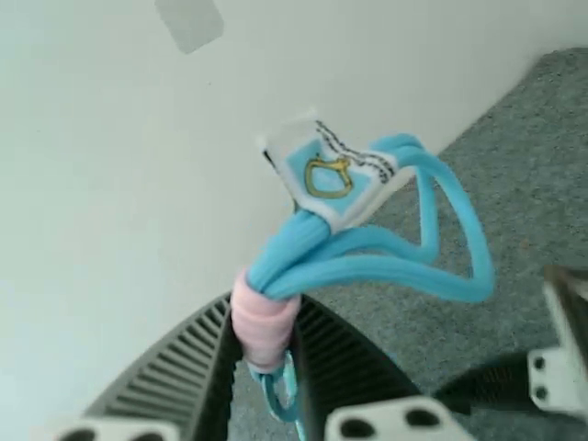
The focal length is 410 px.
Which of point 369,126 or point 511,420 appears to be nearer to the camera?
point 511,420

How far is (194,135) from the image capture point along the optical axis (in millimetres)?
477

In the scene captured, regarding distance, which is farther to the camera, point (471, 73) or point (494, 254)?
point (471, 73)

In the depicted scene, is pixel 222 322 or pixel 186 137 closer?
pixel 222 322

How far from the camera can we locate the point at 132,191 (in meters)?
0.469

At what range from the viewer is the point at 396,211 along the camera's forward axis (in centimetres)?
57.6

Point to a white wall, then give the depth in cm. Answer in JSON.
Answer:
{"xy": [111, 184], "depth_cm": 45.7}

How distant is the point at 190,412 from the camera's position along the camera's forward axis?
79mm

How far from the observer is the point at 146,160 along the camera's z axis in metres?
0.464

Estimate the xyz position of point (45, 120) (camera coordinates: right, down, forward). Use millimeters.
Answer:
(-243, -102, 409)

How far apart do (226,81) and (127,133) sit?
0.124 meters

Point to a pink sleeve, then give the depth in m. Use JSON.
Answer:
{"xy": [262, 322], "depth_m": 0.103}

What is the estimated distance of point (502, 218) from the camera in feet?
1.593

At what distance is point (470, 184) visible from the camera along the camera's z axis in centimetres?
54.3

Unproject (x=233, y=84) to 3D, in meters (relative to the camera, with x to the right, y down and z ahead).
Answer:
(-0.068, -0.160, 0.476)

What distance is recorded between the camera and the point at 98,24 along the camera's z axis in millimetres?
402

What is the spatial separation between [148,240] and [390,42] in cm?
39.9

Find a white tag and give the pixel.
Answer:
(326, 175)

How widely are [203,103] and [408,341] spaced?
344 millimetres

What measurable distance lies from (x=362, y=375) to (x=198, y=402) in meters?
0.034
